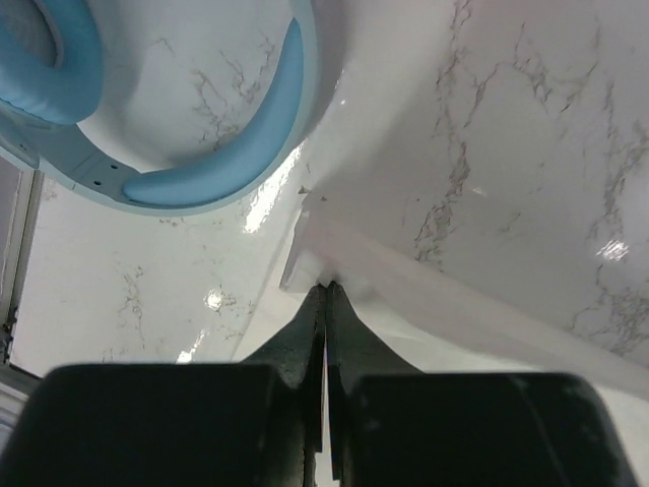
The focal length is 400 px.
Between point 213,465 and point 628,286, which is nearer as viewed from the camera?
point 213,465

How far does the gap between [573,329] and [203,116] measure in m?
0.302

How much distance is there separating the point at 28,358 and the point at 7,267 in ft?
0.323

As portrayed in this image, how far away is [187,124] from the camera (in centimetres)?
26.4

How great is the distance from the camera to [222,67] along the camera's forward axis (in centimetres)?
24.4

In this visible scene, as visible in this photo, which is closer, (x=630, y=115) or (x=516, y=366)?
(x=630, y=115)

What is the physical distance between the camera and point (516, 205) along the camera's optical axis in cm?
25.4

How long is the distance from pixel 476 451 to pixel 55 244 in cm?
37.9

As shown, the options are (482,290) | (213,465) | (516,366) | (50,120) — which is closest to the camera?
(213,465)

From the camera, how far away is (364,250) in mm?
286

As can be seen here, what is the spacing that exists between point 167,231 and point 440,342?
228 mm

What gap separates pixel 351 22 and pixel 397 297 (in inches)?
7.31

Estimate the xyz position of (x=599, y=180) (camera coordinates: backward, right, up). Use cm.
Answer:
(-23.9, 16.9, 3.9)

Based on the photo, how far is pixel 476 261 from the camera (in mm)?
276

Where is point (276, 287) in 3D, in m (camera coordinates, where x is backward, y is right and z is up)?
(-0.312, -0.037, -0.034)

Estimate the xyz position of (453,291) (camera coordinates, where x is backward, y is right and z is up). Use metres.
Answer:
(-0.289, 0.094, -0.035)

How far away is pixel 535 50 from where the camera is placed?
0.704ft

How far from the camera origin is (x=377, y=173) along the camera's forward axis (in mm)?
259

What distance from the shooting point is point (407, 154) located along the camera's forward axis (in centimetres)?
25.1

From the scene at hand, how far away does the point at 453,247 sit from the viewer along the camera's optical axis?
0.899 feet

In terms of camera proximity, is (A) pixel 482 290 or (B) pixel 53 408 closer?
(B) pixel 53 408

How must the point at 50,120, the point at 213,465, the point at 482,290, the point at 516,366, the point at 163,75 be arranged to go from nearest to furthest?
1. the point at 213,465
2. the point at 50,120
3. the point at 163,75
4. the point at 482,290
5. the point at 516,366

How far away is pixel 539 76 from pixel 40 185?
353mm
